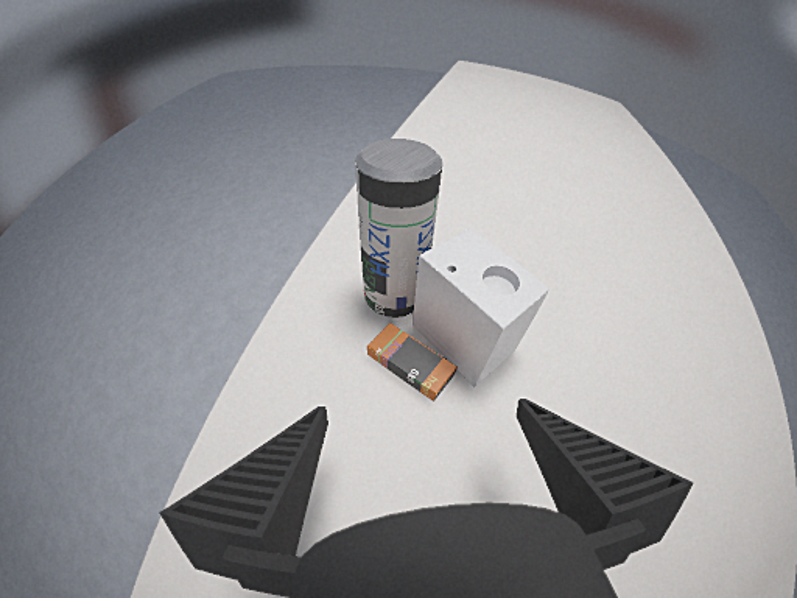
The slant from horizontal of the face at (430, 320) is 90 degrees.
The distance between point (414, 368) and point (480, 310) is 7 cm.
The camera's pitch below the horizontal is 51 degrees.
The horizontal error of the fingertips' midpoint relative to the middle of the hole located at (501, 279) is 10 cm.
